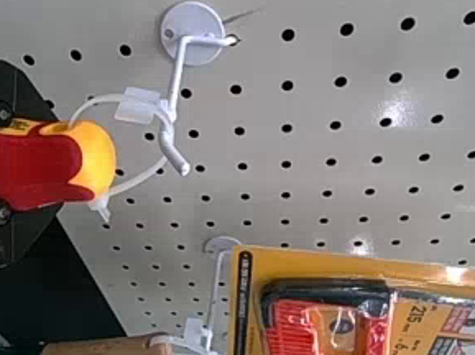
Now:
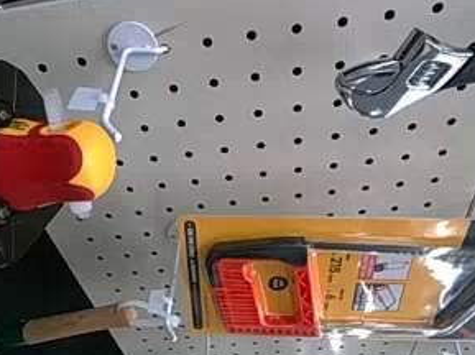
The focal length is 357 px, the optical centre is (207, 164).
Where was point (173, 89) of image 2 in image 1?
[235, 90]
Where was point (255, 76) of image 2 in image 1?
[341, 81]
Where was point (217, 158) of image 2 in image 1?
[276, 173]
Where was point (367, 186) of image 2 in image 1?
[448, 215]
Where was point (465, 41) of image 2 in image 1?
out of view
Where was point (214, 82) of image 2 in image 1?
[288, 86]
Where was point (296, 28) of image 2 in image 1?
[407, 24]
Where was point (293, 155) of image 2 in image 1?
[368, 175]
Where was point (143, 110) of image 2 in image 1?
[195, 113]
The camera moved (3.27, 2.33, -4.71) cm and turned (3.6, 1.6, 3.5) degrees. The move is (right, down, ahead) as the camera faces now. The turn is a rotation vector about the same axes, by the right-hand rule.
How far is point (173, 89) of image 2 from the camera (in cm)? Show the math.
Match in image 1: (235, 90)
Lens distortion: small
Without the rotation = (235, 90) rotated by (-3.6, -1.6, -3.5) degrees = (221, 112)
Disparity in x = 221 - 173 = 48 px
Pixels from centre = 221 - 207 = 14 px
Depth = (focal length * move right - pixels from centre * move ahead) / disparity = (357 * 3.27 - 14 * (-4.71)) / 48 = (1167.39 - (-65.94)) / 48 = 1233.33 / 48 = 25.7 cm
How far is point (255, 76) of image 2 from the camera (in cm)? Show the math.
Match in image 1: (341, 81)
Lens distortion: small
Without the rotation = (341, 81) rotated by (-3.6, -1.6, -3.5) degrees = (324, 98)
Disparity in x = 324 - 255 = 69 px
Pixels from centre = 324 - 207 = 117 px
Depth = (focal length * move right - pixels from centre * move ahead) / disparity = (357 * 3.27 - 117 * (-4.71)) / 69 = (1167.39 - (-551.07)) / 69 = 1718.46 / 69 = 24.9 cm
